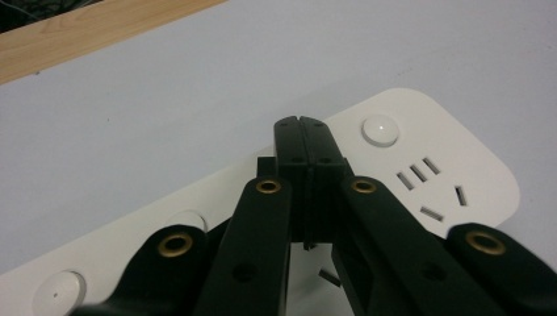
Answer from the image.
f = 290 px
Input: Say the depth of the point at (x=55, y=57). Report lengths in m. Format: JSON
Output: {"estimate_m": 0.222}
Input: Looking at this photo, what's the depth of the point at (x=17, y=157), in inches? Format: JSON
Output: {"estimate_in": 6.1}
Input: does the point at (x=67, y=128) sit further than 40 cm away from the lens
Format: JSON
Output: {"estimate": false}
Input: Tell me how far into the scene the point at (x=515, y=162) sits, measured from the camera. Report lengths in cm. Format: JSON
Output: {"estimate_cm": 14.4}
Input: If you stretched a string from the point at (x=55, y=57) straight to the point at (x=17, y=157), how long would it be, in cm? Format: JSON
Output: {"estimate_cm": 10.8}
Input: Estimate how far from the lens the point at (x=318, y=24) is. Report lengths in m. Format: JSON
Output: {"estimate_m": 0.205}
